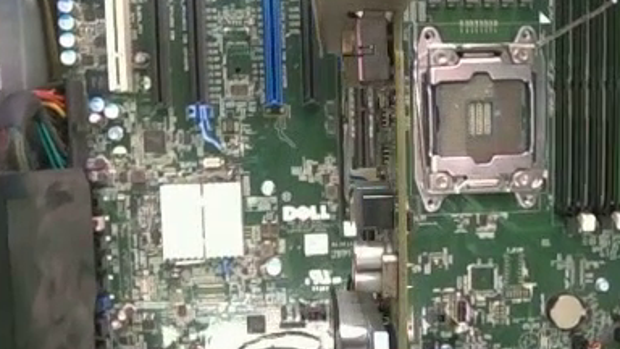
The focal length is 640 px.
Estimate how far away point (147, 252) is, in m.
0.355
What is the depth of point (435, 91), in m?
0.353
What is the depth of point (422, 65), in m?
0.354
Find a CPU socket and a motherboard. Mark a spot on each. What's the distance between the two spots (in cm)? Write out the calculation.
CPU socket: at (478, 118), depth ≈ 35.9 cm
Motherboard: at (234, 142), depth ≈ 35.3 cm
Offset across the image ≈ 13.7 cm
Depth offset = 35.9 − 35.3 = 0.6 cm
Straight-line distance = √(offset across the image² + depth offset²) = √(13.7² + 0.6²) = 13.7 cm
